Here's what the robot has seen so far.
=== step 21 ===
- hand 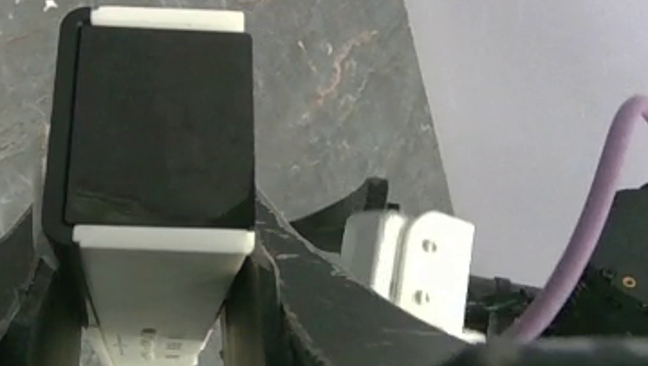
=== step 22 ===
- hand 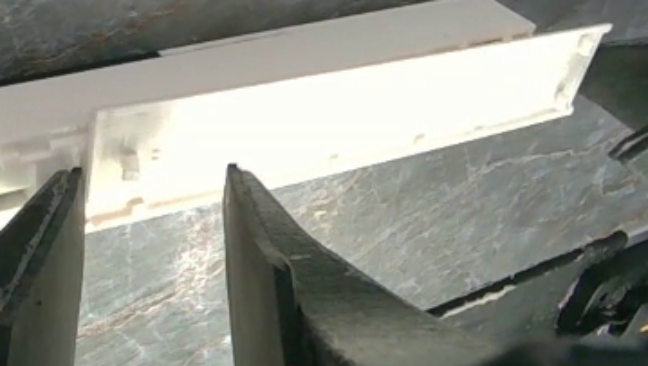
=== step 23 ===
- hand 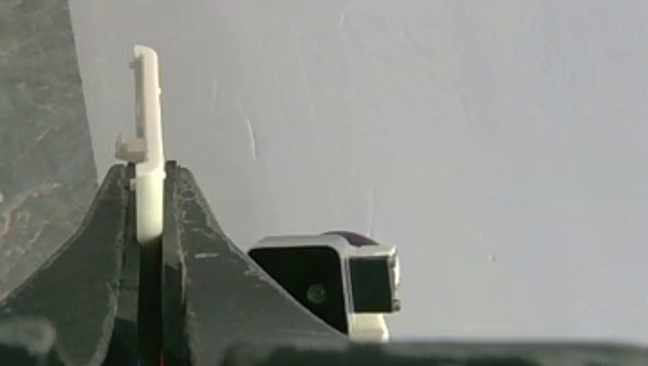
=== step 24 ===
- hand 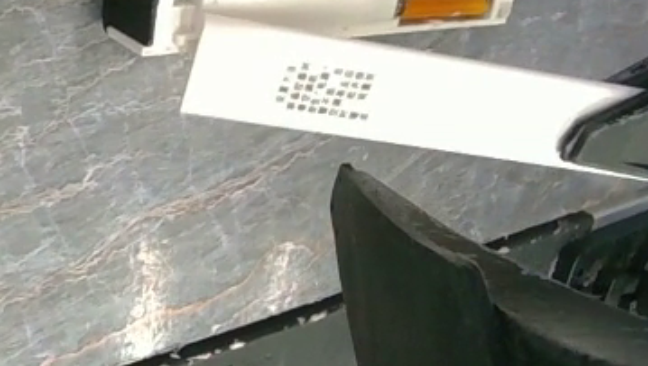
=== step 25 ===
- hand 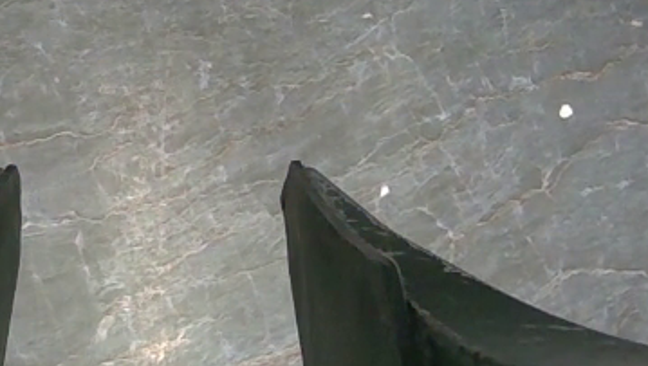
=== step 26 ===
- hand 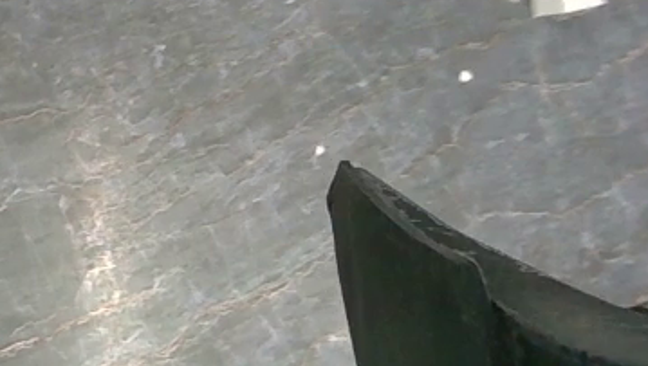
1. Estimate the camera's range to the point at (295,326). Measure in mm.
Depth: 390 mm.
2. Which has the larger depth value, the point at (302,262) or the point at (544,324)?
That's the point at (302,262).
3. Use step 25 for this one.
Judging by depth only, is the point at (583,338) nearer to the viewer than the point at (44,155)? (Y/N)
Y
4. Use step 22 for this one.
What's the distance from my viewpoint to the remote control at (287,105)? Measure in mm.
The remote control at (287,105) sits about 169 mm away.
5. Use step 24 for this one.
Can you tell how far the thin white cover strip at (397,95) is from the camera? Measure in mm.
The depth is 211 mm.
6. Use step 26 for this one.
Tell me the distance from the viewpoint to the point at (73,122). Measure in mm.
The depth is 318 mm.
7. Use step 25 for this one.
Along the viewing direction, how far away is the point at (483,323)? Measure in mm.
Estimated at 85 mm.
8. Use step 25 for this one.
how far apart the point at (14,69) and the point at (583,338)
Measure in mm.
I'd say 223 mm.
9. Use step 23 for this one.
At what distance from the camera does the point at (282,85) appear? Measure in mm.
Maybe 831 mm.
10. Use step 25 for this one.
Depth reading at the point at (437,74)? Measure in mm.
The point at (437,74) sits about 340 mm away.
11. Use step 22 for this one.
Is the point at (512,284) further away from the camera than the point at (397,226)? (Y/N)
Y
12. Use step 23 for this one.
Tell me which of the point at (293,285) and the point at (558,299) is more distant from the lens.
It would be the point at (558,299).
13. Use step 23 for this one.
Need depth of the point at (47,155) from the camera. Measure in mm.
Maybe 727 mm.
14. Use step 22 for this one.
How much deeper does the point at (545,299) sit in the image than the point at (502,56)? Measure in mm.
Around 200 mm, I think.
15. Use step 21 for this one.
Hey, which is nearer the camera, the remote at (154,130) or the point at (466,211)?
The remote at (154,130) is nearer.
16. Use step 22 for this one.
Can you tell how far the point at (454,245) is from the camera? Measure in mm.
That's 314 mm.
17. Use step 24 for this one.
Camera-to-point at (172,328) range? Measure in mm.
Around 275 mm.
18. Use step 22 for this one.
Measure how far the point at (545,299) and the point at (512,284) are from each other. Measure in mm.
Somewhere around 41 mm.
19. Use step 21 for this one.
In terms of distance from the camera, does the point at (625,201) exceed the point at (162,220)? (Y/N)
Y
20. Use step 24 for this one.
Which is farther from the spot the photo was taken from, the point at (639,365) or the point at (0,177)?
The farther one is the point at (0,177).
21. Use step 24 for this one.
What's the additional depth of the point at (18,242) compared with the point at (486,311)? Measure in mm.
Depth difference is 122 mm.
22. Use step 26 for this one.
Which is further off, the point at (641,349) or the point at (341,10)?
The point at (341,10) is further.
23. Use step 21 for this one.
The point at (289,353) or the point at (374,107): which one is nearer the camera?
The point at (289,353) is nearer the lens.
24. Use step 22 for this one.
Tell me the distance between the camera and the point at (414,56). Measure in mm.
Roughly 186 mm from the viewpoint.
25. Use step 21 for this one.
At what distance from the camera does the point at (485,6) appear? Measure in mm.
Approximately 851 mm.
